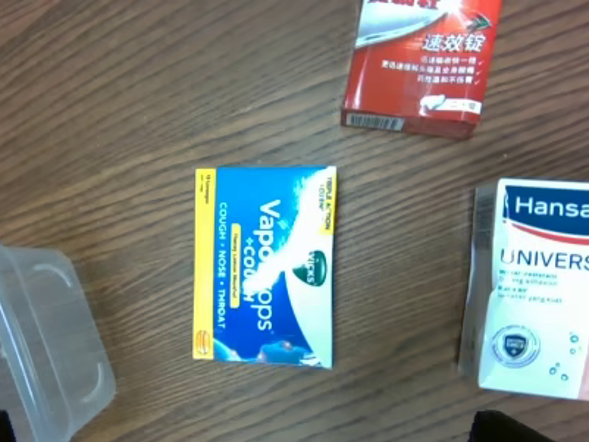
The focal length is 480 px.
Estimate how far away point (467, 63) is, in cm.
24.1
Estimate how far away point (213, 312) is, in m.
0.277
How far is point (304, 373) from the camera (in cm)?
29.5
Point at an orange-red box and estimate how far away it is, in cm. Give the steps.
Location: (422, 58)
Endpoints: (355, 54), (486, 70)
Apparent size = √((486 - 355)² + (70 - 54)²) = 132 px
Physical size ≈ 6.6 cm
Distance from the camera = focal length · physical size / apparent size = 480 · 6.6 / 132 = 24.0 cm
